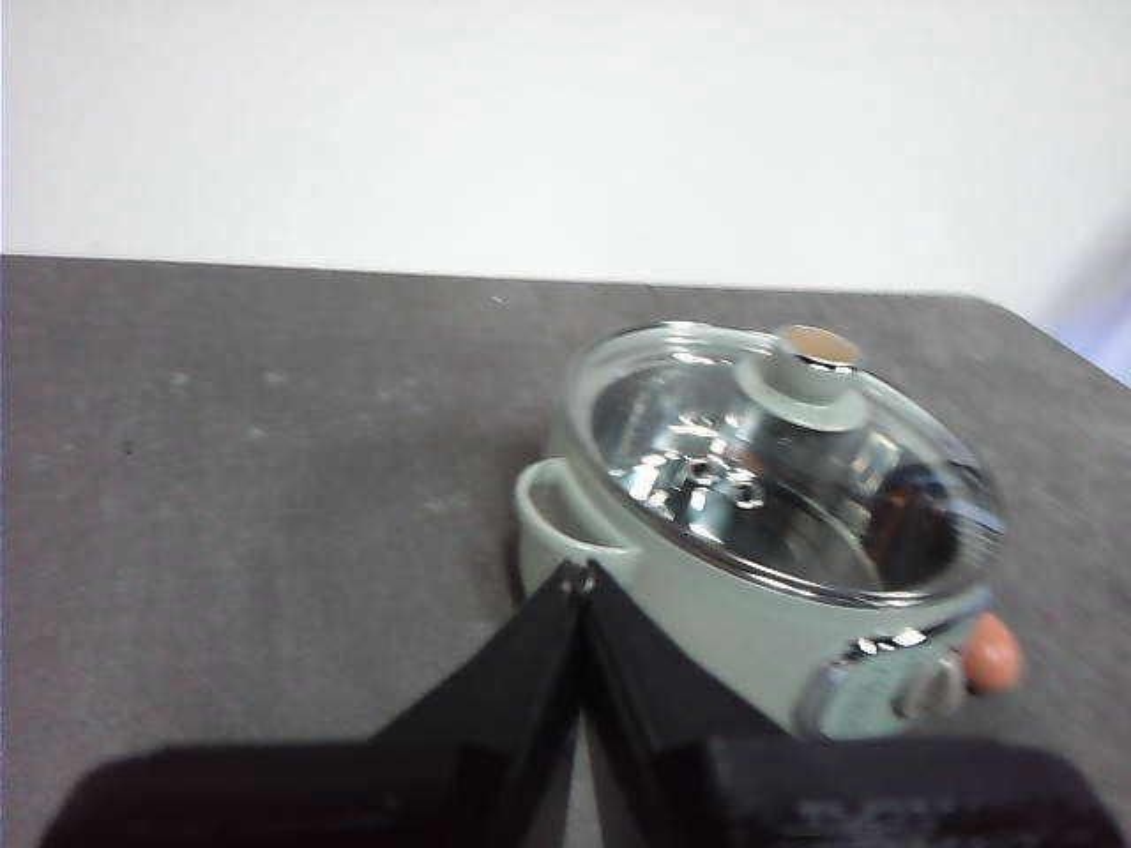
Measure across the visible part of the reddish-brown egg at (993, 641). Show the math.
Physical size ≈ 4.6 cm
Endpoints: (993, 615), (993, 691)
Apparent size = 691 − 615 = 76 px
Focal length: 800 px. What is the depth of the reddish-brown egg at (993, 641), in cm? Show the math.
Distance from the camera = focal length × physical size ÷ apparent size = 800 × 4.6 ÷ 76 = 48.4 cm
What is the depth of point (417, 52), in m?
0.702
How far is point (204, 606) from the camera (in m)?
0.424
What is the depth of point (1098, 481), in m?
0.751
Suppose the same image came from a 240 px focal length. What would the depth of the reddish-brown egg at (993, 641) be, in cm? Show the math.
Distance from the camera = focal length × physical size ÷ apparent size = 240 × 4.6 ÷ 76 = 14.5 cm
